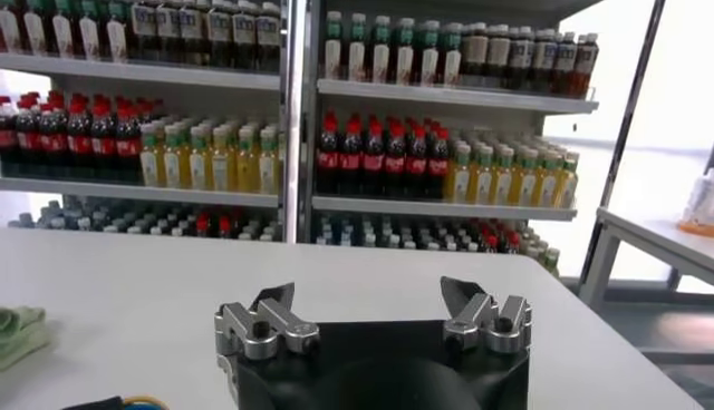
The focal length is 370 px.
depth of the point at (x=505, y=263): 663 millimeters.
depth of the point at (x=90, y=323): 416 millimeters.
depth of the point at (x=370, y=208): 1187 millimeters.
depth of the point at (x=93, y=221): 1227 millimeters.
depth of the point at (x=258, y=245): 643 millimeters.
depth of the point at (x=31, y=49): 1060 millimeters.
